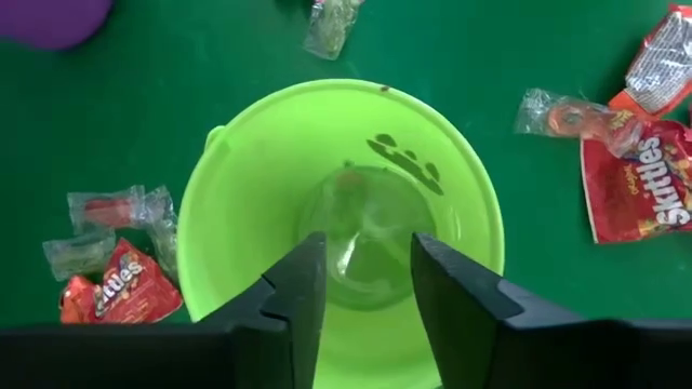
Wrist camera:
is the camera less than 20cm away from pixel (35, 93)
No.
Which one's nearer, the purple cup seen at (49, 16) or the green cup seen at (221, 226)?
The green cup.
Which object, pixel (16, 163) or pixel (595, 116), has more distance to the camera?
Pixel (16, 163).
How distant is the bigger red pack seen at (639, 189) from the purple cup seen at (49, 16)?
45.9cm.
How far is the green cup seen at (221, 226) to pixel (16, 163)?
29.6cm.
